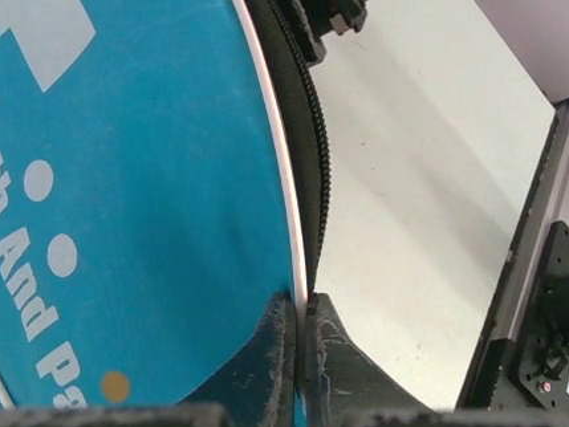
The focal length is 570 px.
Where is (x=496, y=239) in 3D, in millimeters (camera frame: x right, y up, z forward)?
(200, -25, 527)

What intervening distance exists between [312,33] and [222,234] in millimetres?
183

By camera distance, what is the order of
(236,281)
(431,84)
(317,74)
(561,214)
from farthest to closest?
(561,214) → (431,84) → (317,74) → (236,281)

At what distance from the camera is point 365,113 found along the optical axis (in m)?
0.467

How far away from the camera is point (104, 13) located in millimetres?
158

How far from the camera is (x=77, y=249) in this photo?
176mm

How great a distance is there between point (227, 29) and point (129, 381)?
105 mm

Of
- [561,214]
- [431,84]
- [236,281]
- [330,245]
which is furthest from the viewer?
[561,214]

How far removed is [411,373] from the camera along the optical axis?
1.369ft

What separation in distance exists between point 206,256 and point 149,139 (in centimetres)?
3.5

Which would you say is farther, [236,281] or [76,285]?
[76,285]

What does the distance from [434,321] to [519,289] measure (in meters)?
0.129

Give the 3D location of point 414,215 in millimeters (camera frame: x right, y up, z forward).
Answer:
(108, -2, 467)

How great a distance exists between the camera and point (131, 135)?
15.8cm

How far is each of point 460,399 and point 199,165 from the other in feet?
1.260

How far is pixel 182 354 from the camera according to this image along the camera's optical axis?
16.0 centimetres

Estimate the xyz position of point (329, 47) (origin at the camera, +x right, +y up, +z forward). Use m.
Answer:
(0.037, 0.134, 0.464)

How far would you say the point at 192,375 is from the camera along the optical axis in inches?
6.23

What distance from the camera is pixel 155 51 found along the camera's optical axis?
0.150m

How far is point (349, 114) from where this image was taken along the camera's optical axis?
1.491 feet

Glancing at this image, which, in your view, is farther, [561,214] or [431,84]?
[561,214]

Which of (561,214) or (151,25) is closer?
(151,25)

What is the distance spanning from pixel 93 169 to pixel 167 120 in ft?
0.105
